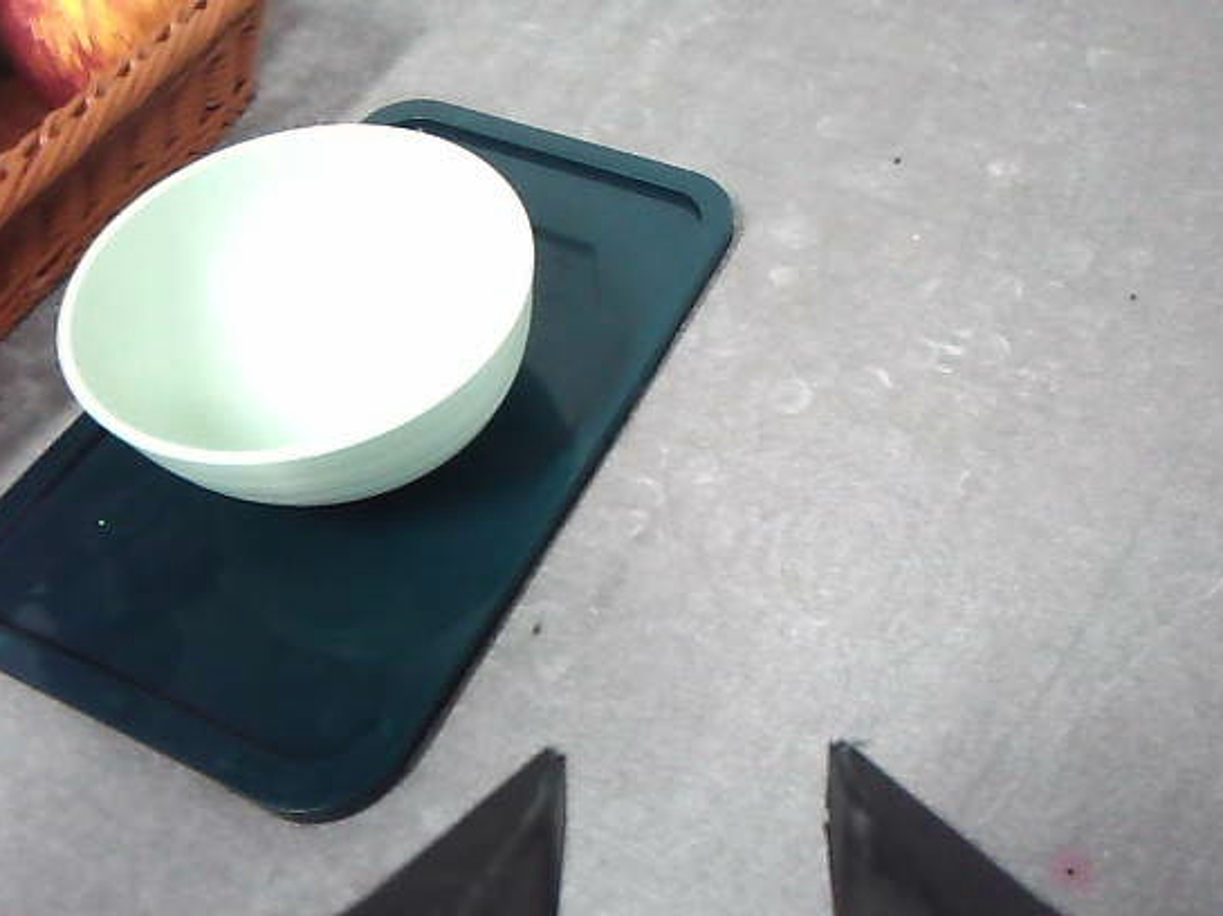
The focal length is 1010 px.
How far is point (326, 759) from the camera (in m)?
0.27
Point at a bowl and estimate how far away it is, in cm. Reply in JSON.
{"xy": [292, 304], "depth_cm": 33.9}
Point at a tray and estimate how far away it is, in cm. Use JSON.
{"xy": [292, 652], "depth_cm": 29.2}
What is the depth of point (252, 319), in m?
0.33
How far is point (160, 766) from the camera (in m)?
0.28
